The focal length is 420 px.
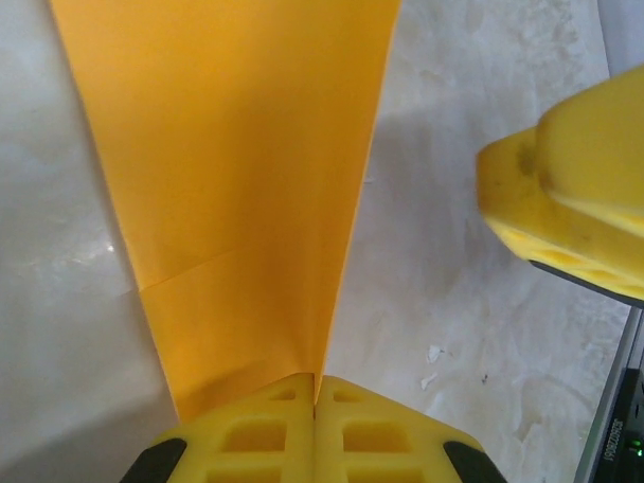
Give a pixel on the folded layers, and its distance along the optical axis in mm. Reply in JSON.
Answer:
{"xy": [244, 146], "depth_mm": 99}

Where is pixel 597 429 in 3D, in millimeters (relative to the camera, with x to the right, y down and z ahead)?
(192, 131, 291)

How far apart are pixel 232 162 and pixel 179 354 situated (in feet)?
0.144

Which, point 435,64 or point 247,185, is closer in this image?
point 247,185

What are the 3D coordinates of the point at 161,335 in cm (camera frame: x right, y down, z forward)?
(-3.2, 1.9, 8.3)

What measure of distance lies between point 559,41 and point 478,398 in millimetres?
276

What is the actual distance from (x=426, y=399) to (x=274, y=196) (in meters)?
0.094

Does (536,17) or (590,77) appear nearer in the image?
(536,17)

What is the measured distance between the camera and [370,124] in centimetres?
13.8

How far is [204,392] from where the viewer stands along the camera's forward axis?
0.291 ft

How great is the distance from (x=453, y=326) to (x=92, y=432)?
0.131m

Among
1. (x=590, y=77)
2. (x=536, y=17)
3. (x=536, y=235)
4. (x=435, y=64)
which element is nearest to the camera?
(x=536, y=235)

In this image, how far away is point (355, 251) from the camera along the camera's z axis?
5.05 inches

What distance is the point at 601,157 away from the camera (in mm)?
62

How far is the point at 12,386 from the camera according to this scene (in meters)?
0.066

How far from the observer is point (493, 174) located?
0.290 ft

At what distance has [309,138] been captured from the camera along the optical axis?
4.55 inches

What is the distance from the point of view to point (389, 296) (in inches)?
5.44
